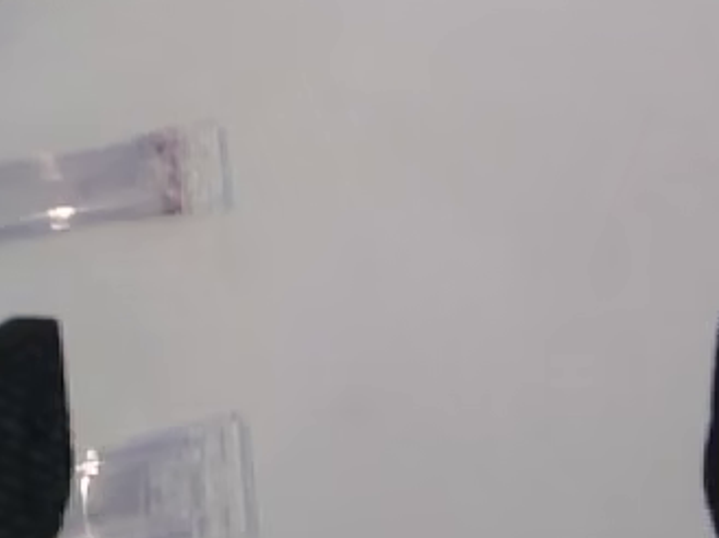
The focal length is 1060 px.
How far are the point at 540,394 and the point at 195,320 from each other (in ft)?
0.392

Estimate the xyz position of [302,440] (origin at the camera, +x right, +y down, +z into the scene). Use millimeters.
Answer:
(-18, 54, 344)

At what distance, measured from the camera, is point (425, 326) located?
1.193ft

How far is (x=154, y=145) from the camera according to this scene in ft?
1.368

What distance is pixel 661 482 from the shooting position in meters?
0.329

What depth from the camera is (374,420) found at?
34.6cm

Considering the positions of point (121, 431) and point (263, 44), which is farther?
point (263, 44)

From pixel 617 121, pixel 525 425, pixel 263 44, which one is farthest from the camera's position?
pixel 263 44

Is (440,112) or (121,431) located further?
(440,112)

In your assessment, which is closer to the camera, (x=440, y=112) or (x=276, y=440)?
(x=276, y=440)

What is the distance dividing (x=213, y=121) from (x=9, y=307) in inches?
4.10

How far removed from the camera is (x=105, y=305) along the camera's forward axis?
0.378 metres

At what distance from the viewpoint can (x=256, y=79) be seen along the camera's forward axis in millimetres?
433

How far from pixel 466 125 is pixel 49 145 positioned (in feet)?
0.538

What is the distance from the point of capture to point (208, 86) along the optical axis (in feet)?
1.420

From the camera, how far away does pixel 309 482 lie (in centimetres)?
33.7

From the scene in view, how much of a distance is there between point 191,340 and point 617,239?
15.3 centimetres

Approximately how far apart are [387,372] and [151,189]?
0.120m

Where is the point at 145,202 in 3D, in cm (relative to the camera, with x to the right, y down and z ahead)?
(-8.0, -2.5, 40.2)

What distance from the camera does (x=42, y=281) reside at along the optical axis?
38.6 centimetres

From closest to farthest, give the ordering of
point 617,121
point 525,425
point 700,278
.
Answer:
point 525,425 < point 700,278 < point 617,121

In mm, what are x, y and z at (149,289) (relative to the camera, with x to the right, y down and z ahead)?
(-74, 7, 380)

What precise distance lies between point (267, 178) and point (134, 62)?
88 millimetres
